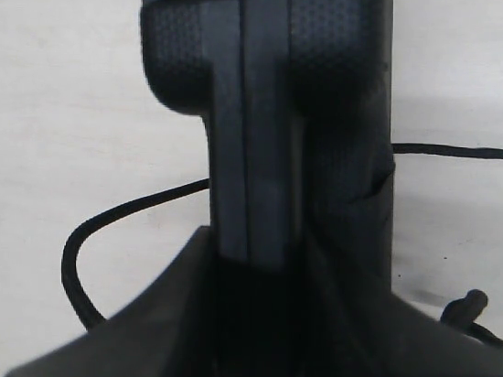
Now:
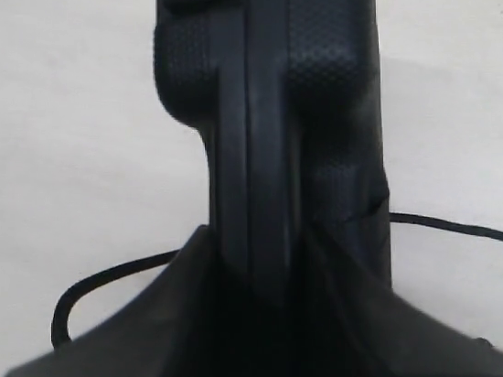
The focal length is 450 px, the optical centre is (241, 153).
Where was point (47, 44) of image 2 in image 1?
[39, 34]
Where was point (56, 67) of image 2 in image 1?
[51, 54]
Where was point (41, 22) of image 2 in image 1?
[30, 14]
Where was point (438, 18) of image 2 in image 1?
out of view
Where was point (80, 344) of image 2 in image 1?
on the gripper
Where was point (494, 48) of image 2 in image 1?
out of view
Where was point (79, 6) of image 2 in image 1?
out of view
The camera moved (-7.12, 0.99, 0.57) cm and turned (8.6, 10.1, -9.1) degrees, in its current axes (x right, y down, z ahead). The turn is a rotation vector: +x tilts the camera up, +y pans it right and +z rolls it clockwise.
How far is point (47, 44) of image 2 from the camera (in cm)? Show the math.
Match in image 1: (39, 34)
Lens distortion: small
With the camera's turn undone = (39, 34) rotated by (-8.6, -10.1, 9.1) degrees = (-38, 58)
Disparity in x = -38 - 47 = -85 px
Pixels from centre = -38 - 241 = -279 px
Depth = (focal length · move right - pixels from centre · move ahead) / disparity = (450 · (-7.12) - (-279) · 0.57) / (-85) = (-3204 - (-159.03)) / (-85) = -3044.97 / (-85) = 35.8 cm
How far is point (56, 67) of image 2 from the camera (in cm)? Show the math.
Match in image 1: (51, 54)
Lens distortion: small
With the camera's turn undone = (51, 54) rotated by (-8.6, -10.1, 9.1) degrees = (-29, 80)
Disparity in x = -29 - 56 = -85 px
Pixels from centre = -29 - 241 = -270 px
Depth = (focal length · move right - pixels from centre · move ahead) / disparity = (450 · (-7.12) - (-270) · 0.57) / (-85) = (-3204 - (-153.9)) / (-85) = -3050.1 / (-85) = 35.9 cm
